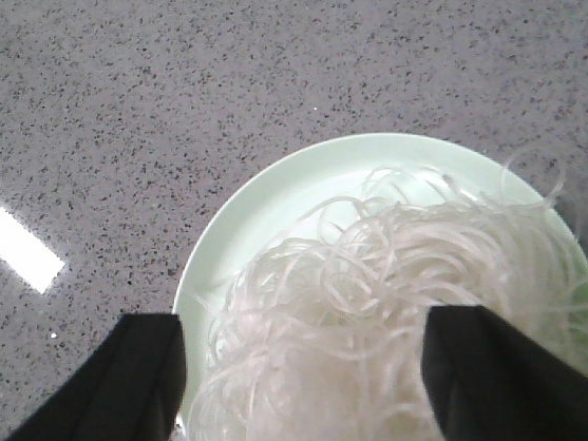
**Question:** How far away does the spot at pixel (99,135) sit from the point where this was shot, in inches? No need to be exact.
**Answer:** The camera is 13 in from the spot at pixel (99,135).

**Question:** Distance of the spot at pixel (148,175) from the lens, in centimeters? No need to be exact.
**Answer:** Roughly 30 cm from the viewpoint.

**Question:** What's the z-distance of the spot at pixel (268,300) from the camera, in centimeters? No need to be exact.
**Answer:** 22 cm, roughly.

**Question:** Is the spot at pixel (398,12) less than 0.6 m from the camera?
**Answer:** yes

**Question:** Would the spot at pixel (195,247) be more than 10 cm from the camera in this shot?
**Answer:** yes

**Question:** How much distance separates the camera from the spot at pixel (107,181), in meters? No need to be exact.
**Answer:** Around 0.30 m.

